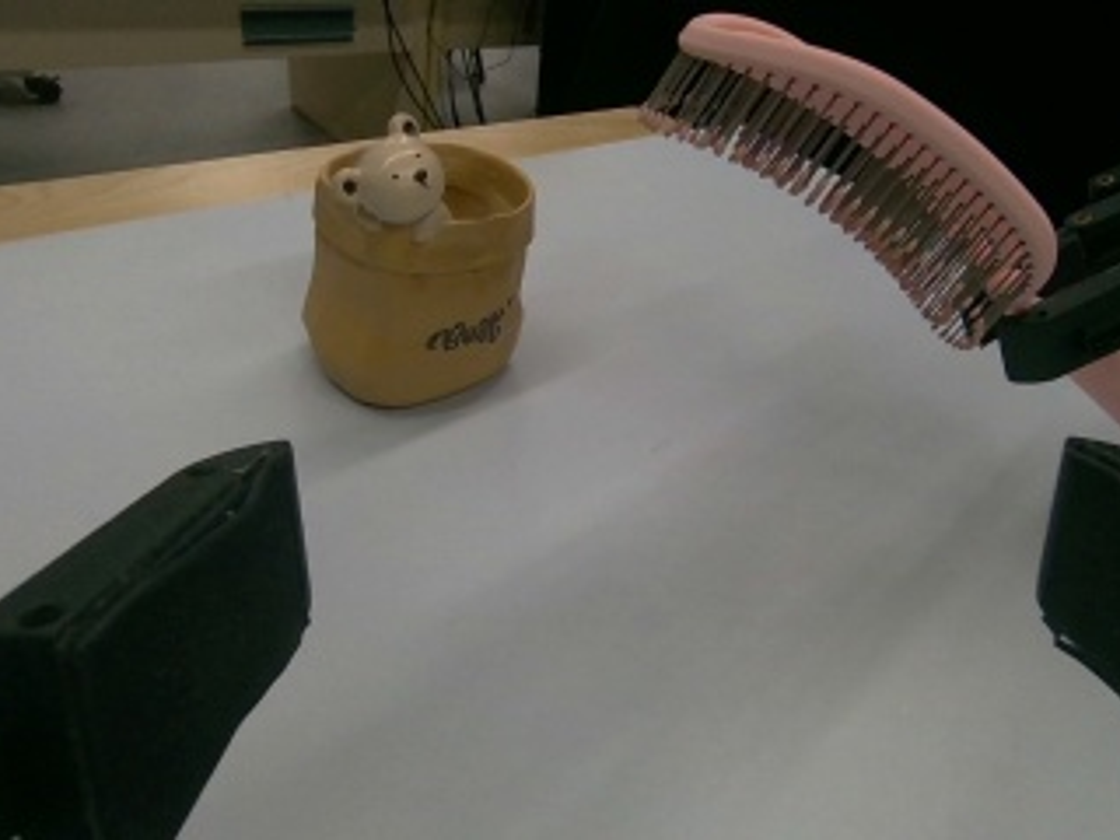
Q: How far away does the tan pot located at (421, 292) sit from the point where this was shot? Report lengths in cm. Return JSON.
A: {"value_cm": 26.0}
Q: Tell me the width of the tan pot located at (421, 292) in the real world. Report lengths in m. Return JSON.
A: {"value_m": 0.073}
